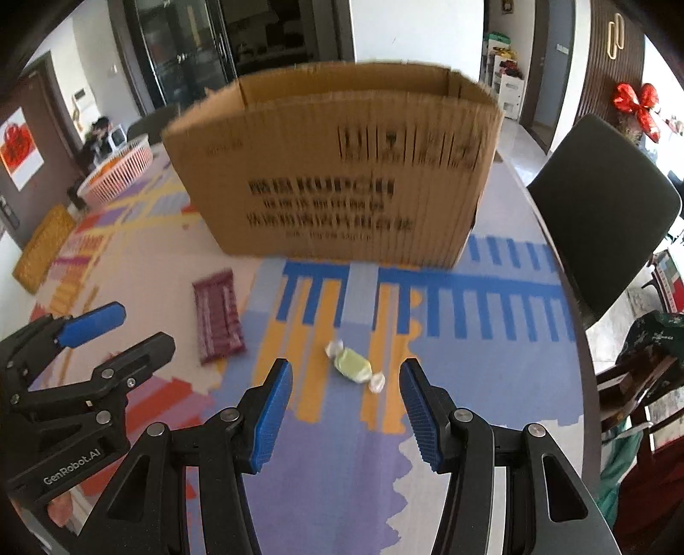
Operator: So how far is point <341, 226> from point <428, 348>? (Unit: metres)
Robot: Estimated: 0.115 m.
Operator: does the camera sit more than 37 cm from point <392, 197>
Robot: no
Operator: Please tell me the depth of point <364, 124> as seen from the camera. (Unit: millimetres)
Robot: Maybe 123 mm.
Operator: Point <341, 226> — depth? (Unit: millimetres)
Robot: I'd estimate 200 mm.
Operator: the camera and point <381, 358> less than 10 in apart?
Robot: yes
